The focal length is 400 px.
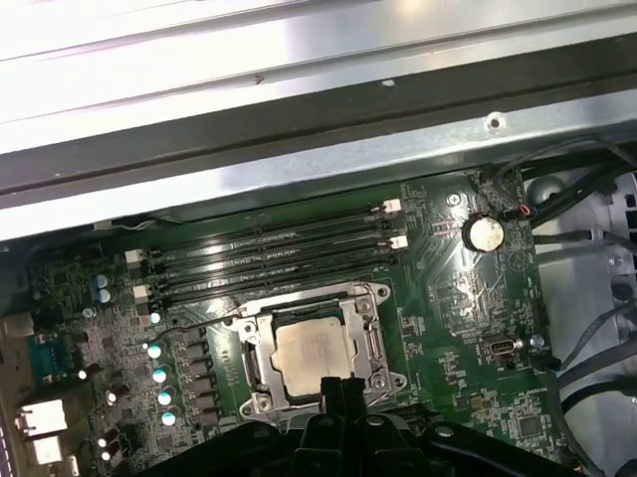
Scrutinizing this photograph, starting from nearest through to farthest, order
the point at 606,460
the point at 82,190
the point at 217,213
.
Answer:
the point at 82,190 < the point at 217,213 < the point at 606,460

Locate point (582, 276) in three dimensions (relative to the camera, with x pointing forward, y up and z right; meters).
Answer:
(0.252, -0.022, 0.172)

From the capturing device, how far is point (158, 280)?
0.229m

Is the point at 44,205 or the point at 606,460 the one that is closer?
the point at 44,205

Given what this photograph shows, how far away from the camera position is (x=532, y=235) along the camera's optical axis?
0.823 feet

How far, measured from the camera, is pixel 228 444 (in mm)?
105

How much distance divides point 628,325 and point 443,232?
5.58 inches

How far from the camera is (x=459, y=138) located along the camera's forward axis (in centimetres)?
8.8

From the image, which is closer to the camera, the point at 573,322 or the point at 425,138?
the point at 425,138

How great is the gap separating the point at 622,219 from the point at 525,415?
13.8 cm

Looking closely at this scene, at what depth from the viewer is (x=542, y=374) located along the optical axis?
0.789ft

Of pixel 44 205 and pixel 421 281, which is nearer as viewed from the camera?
pixel 44 205

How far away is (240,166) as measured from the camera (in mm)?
87

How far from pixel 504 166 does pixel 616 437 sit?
0.644 ft

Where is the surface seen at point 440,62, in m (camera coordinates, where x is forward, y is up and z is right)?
(0.258, 0.119, 0.082)

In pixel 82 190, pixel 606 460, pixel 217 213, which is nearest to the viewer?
pixel 82 190

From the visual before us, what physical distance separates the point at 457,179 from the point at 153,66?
0.207 metres

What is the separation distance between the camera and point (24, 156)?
85mm

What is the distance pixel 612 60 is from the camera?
3.35 inches

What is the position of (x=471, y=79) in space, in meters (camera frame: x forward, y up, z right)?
(0.086, 0.036, 0.034)

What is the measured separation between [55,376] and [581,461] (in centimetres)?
31.8

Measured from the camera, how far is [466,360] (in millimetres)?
239

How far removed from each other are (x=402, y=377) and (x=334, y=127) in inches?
7.53
